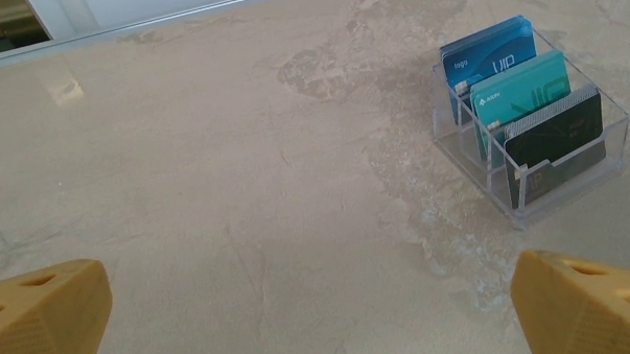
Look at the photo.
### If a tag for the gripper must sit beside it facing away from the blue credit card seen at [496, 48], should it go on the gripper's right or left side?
left

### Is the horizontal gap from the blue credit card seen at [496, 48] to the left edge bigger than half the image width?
yes

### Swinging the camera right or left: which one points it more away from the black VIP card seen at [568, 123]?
left

